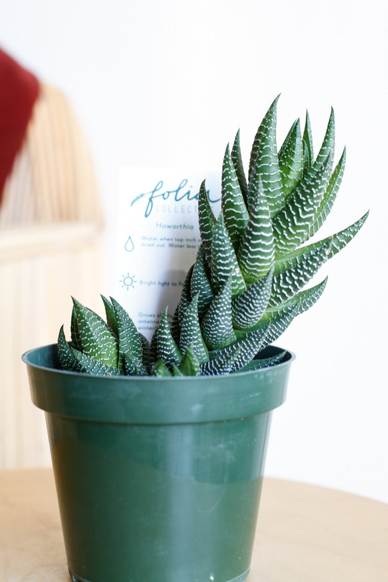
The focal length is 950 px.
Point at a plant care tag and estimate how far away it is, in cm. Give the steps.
Pixel: (158, 237)
Edge pixels: (139, 331), (172, 170)
Apparent size = √((172 - 139)² + (331 - 170)²) = 164 px
Physical size ≈ 7.6 cm
Depth = focal length · physical size / apparent size = 950 · 7.6 / 164 = 44.0 cm
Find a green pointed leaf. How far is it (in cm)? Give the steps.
Pixel: (266, 162)
Edge pixels: (271, 215), (276, 97)
Apparent size = √((276 - 271)² + (215 - 97)²) = 118 px
Physical size ≈ 4.6 cm
Depth = focal length · physical size / apparent size = 950 · 4.6 / 118 = 37.0 cm
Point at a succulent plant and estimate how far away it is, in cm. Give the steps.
Pixel: (233, 267)
Edge pixels: (130, 374), (344, 150)
Apparent size = √((344 - 130)² + (374 - 150)²) = 310 px
Physical size ≈ 12.4 cm
Depth = focal length · physical size / apparent size = 950 · 12.4 / 310 = 38.0 cm
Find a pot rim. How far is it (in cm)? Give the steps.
Pixel: (154, 393)
Edge pixels: (31, 390), (285, 395)
Apparent size = √((285 - 31)² + (395 - 390)²) = 254 px
Physical size ≈ 9.6 cm
Depth = focal length · physical size / apparent size = 950 · 9.6 / 254 = 35.9 cm
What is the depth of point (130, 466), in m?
0.363
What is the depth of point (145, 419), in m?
0.356
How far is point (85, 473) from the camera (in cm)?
37.2
